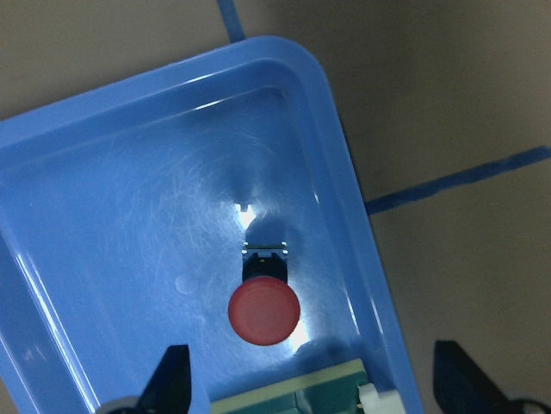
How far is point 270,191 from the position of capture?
0.274m

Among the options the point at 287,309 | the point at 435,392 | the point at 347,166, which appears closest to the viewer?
the point at 435,392

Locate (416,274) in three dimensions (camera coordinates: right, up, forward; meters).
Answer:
(0.100, -0.048, 0.289)

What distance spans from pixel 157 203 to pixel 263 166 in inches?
3.04

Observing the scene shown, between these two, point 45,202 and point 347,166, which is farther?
point 45,202

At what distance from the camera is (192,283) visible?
0.287 metres

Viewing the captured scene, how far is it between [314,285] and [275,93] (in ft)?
0.444

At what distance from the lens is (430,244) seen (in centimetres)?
28.5

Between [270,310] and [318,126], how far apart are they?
0.362 ft

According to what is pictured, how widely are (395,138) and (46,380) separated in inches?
11.45

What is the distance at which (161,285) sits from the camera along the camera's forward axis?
0.940 feet

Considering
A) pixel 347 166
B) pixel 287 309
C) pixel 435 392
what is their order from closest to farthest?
pixel 435 392
pixel 287 309
pixel 347 166

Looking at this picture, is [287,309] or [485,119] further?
[485,119]

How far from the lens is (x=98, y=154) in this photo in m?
0.267

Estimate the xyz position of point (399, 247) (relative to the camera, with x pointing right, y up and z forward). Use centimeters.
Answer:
(8.7, -2.8, 28.5)

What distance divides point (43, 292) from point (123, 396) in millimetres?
97

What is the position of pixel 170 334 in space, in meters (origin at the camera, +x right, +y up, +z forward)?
(-0.079, -0.092, 0.293)

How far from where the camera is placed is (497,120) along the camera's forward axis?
0.268 meters

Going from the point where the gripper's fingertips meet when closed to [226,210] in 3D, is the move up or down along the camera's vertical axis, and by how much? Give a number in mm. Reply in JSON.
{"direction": "up", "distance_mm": 56}

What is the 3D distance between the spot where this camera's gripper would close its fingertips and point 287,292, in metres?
0.053

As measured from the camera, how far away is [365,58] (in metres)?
0.259

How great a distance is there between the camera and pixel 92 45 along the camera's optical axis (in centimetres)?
25.4

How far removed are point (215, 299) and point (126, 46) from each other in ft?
0.592

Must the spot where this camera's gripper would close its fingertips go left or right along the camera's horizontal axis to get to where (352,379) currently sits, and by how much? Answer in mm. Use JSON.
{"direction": "right", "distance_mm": 40}

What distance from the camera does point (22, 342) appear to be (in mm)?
266

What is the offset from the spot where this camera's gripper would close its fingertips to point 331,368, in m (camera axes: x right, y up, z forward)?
(0.028, -0.061, 0.135)

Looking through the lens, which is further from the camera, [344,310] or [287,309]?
[344,310]
